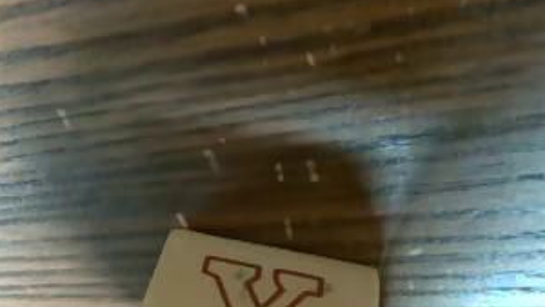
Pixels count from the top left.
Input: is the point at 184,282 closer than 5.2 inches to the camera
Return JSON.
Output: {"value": true}
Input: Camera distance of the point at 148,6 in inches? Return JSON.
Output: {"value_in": 2.5}
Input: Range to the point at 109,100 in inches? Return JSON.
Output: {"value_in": 2.9}
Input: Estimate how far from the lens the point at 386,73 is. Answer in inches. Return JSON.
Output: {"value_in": 2.5}
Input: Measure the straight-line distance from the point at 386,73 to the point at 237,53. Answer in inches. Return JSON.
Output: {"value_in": 0.6}
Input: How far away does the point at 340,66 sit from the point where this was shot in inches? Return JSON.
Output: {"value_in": 2.5}
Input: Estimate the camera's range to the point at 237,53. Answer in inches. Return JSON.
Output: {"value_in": 2.6}
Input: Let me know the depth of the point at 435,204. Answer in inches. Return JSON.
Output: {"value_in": 3.0}
